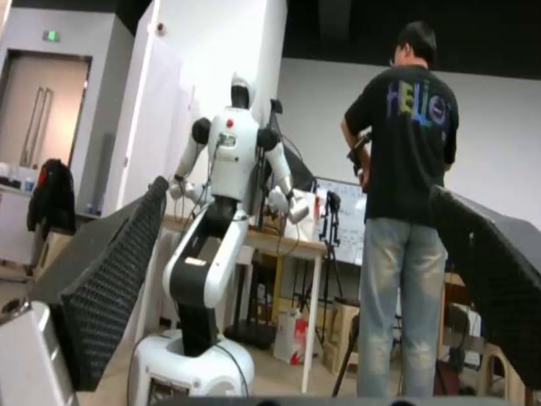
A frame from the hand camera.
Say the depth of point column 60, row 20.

Roughly 469 cm.

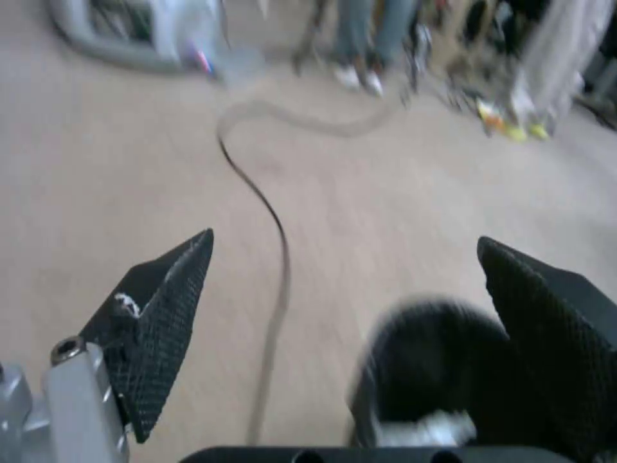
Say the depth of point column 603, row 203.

Roughly 141 cm.

